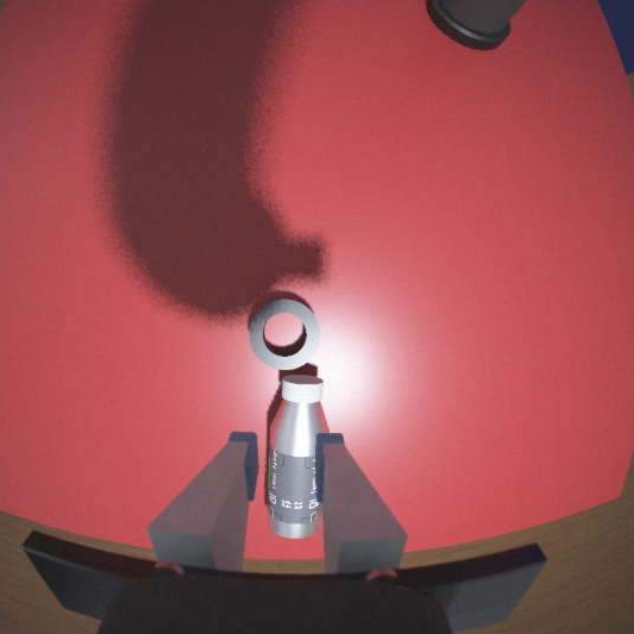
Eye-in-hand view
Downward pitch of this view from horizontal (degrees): 84
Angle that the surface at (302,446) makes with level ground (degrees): 4
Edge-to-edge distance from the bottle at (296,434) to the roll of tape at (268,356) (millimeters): 6
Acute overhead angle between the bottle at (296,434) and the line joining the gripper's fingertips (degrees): 87
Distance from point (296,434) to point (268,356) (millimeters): 60
